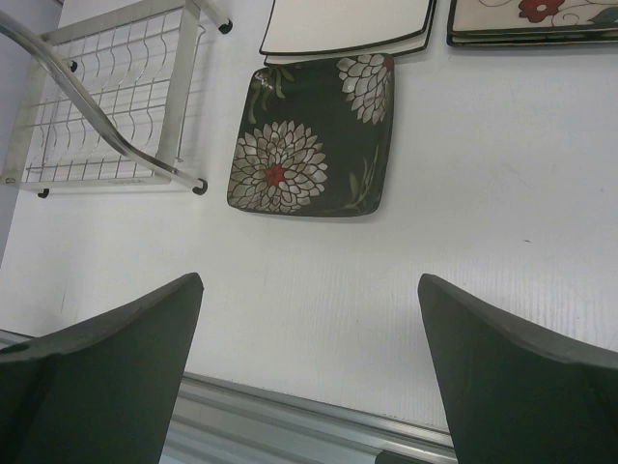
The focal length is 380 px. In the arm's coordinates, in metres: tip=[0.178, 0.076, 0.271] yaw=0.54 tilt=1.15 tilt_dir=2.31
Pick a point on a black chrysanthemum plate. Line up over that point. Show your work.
Black chrysanthemum plate: at (312, 154)
Spot straight below the gripper: (414, 307)
Gap right in the image: about -0.106 m
Gap up in the image: about 0.181 m
Image right, in the arm's axes = (cos(yaw), sin(yaw)) = (cos(0.54), sin(0.54)) = (0.858, 0.514)
Image up, in the arm's axes = (-sin(yaw), cos(yaw)) = (-0.514, 0.858)
Move = gap right * image right + gap up * image up = -0.106 * (0.858, 0.514) + 0.181 * (-0.514, 0.858) = (-0.184, 0.101) m
Target = tip + move = (0.178, 0.076) + (-0.184, 0.101) = (-0.006, 0.177) m
Distance to move = sqrt((-0.184)^2 + 0.101^2) = 0.210 m
Lined up to begin with (within 0.02 m)? 0.210 >= 0.02, so no
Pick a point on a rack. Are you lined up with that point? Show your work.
Rack: at (101, 115)
Spot straight below the gripper: (414, 307)
Gap right in the image: about -0.280 m
Gap up in the image: about 0.195 m
Image right, in the arm's axes = (cos(yaw), sin(yaw)) = (cos(0.54), sin(0.54)) = (0.858, 0.514)
Image up, in the arm's axes = (-sin(yaw), cos(yaw)) = (-0.514, 0.858)
Move = gap right * image right + gap up * image up = -0.280 * (0.858, 0.514) + 0.195 * (-0.514, 0.858) = (-0.340, 0.023) m
Target = tip + move = (0.178, 0.076) + (-0.340, 0.023) = (-0.162, 0.099) m
Distance to move = sqrt((-0.340)^2 + 0.023^2) = 0.341 m
Lined up (within 0.02 m)? 0.341 >= 0.02, so no
